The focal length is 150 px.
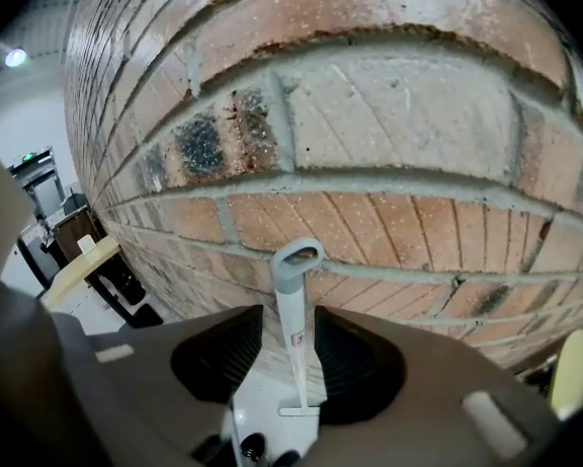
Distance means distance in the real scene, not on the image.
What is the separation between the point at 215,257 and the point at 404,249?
0.177m

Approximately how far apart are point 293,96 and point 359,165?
46 mm

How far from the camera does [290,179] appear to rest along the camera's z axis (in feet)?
0.273

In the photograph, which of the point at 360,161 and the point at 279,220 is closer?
the point at 360,161

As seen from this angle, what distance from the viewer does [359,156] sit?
0.209 ft

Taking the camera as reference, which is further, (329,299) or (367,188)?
(329,299)

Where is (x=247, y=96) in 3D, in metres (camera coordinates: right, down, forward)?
(-0.023, -0.073, 0.064)

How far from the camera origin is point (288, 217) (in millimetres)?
97

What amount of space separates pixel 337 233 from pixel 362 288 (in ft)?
0.170

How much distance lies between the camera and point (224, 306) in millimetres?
246

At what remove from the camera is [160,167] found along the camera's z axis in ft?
0.390

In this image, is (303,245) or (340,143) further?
(303,245)

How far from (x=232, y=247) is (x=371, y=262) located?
11.8 cm

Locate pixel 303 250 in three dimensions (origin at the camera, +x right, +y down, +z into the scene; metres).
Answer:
(0.008, 0.012, 0.107)

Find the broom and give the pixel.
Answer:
(298, 372)

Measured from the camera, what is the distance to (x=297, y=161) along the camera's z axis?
0.076 metres

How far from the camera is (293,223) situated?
9.9 centimetres

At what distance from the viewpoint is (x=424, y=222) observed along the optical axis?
0.067 m
